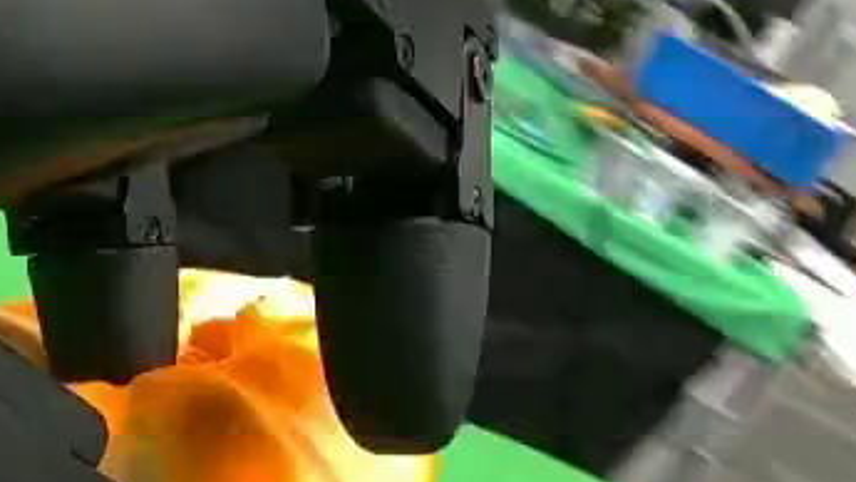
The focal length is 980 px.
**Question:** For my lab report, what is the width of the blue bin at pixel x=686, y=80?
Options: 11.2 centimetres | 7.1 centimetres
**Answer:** 7.1 centimetres

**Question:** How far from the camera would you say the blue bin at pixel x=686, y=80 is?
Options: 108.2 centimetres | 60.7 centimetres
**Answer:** 108.2 centimetres

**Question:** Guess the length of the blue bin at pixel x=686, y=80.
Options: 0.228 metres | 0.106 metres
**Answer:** 0.228 metres

